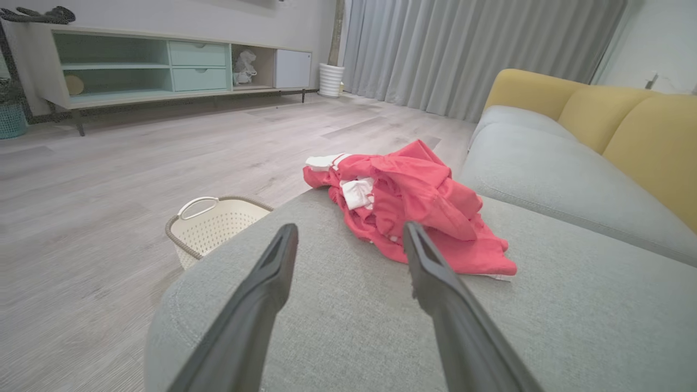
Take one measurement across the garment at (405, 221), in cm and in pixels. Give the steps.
Actual size ≈ 11.2 cm
Endpoints: (379, 249), (451, 175)
Size in pixels = √((451 - 379)² + (249 - 175)²) = 103 px
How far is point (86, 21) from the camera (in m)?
1.358
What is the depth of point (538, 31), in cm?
281.3
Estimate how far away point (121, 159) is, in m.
1.176
